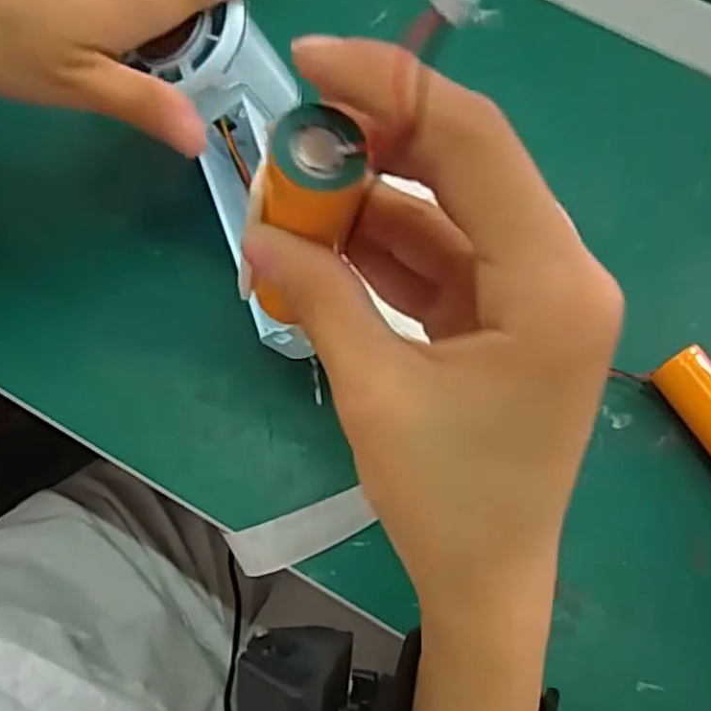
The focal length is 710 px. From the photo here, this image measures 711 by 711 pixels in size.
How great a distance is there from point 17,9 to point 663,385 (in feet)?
0.854

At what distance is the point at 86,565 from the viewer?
40.4cm

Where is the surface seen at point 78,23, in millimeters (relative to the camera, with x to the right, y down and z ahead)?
(-89, -105, 251)

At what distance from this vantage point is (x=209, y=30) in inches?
10.97

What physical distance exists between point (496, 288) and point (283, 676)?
0.377 feet

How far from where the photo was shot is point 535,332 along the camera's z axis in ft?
0.446

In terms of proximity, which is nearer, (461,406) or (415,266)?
(461,406)

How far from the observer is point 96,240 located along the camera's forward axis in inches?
13.32

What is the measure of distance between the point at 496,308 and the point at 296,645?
11.2cm

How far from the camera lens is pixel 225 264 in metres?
0.326

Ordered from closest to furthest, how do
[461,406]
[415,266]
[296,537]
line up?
[461,406] < [415,266] < [296,537]

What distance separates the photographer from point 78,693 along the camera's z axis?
0.272 meters

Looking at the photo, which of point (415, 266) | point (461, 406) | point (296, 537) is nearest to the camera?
point (461, 406)

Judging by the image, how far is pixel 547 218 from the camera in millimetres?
132

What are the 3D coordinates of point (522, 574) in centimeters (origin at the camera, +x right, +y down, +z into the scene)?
(3.8, 5.0, 15.2)

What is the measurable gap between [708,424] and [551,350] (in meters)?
0.171

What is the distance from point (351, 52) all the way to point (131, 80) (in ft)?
0.470

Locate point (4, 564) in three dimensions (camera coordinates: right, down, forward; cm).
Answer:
(-19.8, 12.1, 39.9)

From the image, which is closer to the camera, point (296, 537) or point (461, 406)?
point (461, 406)

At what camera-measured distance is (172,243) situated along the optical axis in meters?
0.332

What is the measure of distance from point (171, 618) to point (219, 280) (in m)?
0.198

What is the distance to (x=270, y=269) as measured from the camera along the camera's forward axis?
16.9 centimetres
